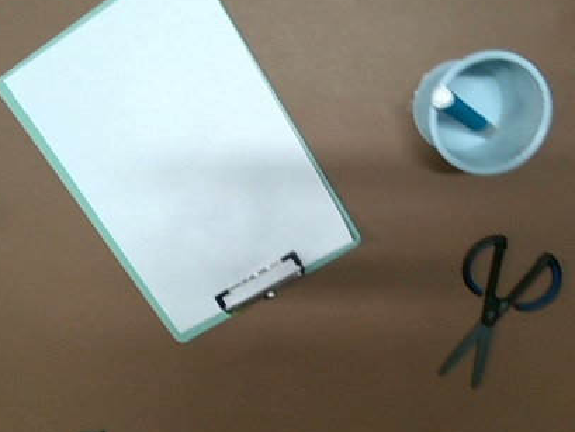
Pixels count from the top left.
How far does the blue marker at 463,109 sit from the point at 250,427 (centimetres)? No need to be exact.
40 cm
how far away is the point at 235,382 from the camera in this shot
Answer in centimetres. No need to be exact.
58 cm
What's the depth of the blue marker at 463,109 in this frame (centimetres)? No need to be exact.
41 cm
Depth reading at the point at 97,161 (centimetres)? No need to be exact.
54 cm
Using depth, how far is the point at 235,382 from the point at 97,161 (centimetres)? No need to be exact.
27 cm
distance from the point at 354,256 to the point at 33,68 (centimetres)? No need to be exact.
35 cm
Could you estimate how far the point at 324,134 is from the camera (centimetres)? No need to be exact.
51 cm
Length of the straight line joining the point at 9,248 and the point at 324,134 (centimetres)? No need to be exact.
34 cm
